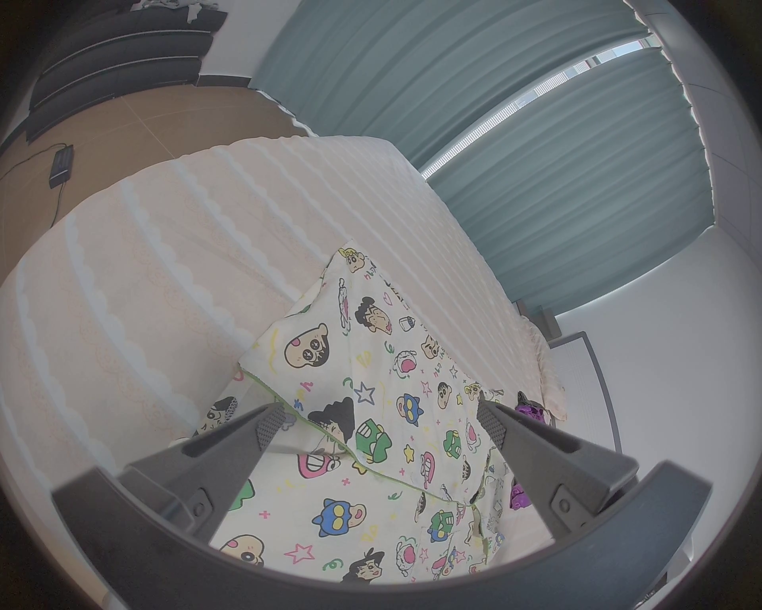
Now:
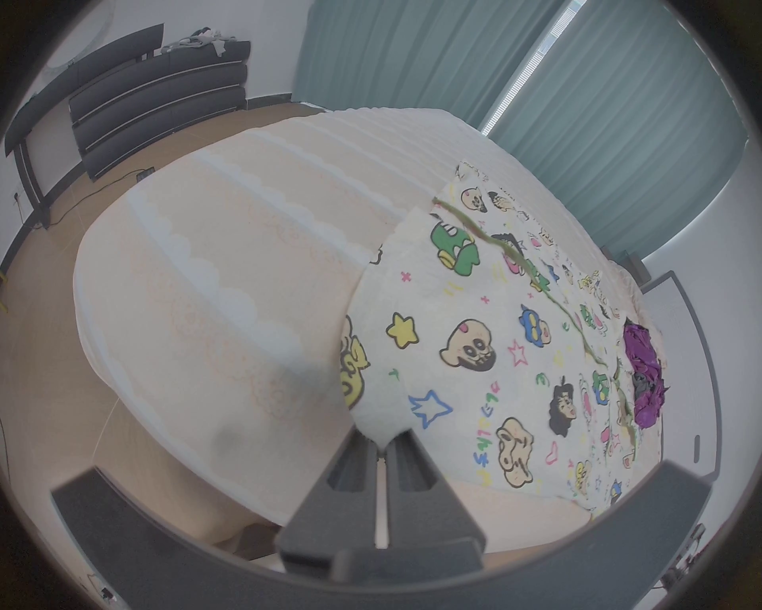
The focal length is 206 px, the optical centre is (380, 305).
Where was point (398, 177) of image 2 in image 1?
[202, 319]
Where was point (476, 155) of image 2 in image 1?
[389, 217]
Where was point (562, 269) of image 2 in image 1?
[438, 391]
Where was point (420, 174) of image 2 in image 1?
[246, 298]
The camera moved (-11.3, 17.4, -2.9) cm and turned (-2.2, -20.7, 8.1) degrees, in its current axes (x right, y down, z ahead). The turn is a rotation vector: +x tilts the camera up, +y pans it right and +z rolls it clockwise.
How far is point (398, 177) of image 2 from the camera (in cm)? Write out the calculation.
Match in image 1: (202, 319)
Lens distortion: too large to triangulate
Depth: about 21.9 cm
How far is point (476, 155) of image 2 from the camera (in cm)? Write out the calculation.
Match in image 1: (389, 217)
Lens distortion: too large to triangulate
Depth: about 46.4 cm
